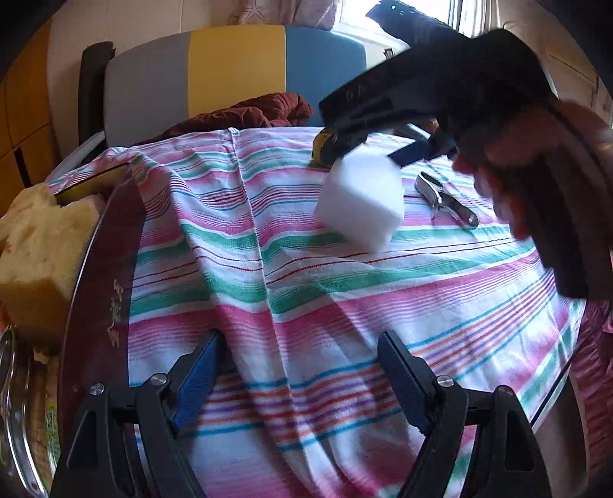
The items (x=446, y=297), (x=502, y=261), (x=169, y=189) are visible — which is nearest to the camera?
(x=446, y=297)

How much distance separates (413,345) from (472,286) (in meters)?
0.094

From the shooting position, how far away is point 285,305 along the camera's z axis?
137mm

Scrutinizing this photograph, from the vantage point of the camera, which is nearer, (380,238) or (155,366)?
(155,366)

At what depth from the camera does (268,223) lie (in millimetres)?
184

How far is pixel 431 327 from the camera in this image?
0.130 meters

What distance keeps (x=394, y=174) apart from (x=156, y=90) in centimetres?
93.8

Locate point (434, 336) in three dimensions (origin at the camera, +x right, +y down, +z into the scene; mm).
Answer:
(82, 43, 126)

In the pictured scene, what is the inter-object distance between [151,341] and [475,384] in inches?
7.68

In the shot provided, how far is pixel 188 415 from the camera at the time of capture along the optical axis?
6.5cm

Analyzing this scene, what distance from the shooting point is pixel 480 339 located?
12.4cm

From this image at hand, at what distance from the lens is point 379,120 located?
4.58 inches

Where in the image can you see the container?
(95, 290)

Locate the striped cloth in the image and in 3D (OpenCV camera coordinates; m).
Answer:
(290, 268), at (-0.007, 0.001, 0.154)

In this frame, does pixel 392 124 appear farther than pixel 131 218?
No

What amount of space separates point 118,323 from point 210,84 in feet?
2.995

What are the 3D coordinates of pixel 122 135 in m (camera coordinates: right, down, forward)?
(-0.713, -0.522, 0.618)

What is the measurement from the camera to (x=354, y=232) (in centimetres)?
15.7

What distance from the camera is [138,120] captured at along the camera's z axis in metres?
0.612
